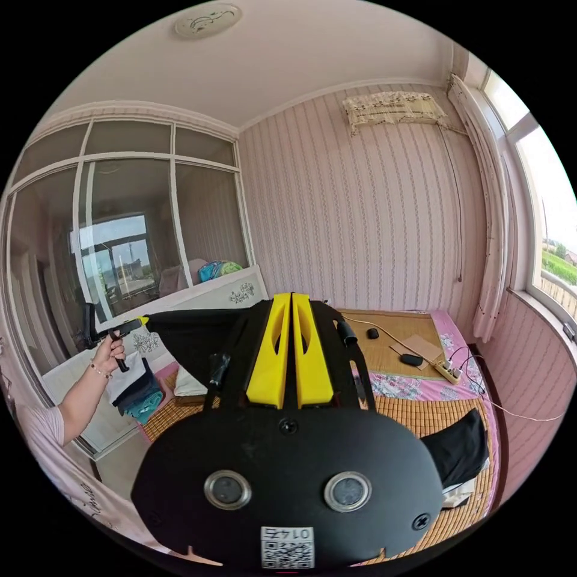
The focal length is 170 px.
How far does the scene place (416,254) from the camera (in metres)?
1.487

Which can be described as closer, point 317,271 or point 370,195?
point 370,195

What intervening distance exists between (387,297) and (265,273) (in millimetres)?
1747

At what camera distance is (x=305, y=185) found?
183.6cm

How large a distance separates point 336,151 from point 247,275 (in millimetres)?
1933

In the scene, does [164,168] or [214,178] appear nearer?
[164,168]

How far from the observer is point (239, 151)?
82.09 inches

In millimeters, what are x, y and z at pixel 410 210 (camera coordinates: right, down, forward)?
(1238, -892, 1371)

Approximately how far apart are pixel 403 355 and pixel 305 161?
2.295 meters

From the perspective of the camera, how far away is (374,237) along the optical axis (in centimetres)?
167.2

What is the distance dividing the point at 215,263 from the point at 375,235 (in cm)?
211.8

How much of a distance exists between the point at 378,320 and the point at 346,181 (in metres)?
1.559

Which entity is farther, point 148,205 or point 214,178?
point 214,178

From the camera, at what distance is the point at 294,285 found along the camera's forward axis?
239.0 cm

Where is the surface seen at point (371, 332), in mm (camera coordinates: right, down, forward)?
(731, 323, 1416)

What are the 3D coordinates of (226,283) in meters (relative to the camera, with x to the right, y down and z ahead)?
(-0.784, -0.150, 1.993)

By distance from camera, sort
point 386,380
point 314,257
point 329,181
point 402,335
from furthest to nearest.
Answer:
point 314,257 > point 329,181 > point 402,335 > point 386,380

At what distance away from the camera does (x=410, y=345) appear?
3.761ft

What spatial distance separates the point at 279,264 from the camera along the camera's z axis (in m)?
2.410

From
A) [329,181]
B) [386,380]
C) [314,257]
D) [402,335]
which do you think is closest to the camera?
[386,380]

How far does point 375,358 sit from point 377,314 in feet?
2.562

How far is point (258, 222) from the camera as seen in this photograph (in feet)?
7.751

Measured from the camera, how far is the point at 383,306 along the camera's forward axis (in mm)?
1859
